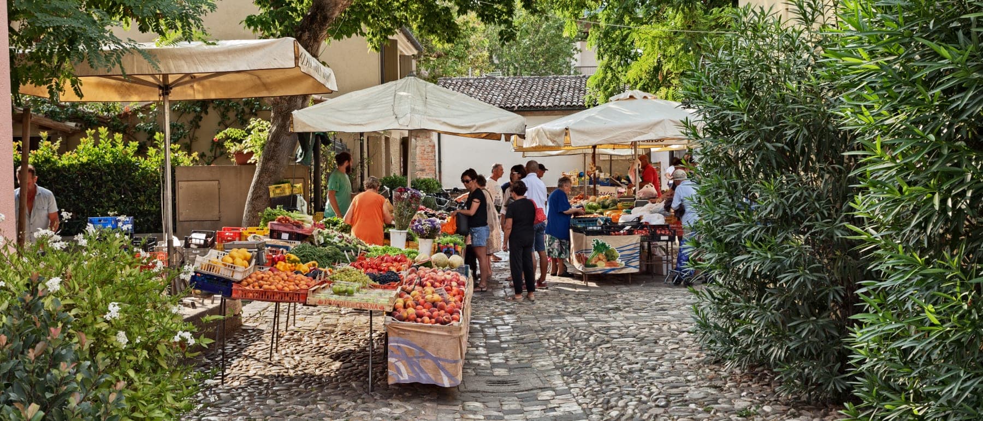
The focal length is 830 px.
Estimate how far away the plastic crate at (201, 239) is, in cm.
978.9
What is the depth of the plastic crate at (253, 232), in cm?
1004.7
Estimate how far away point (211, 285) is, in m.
6.348
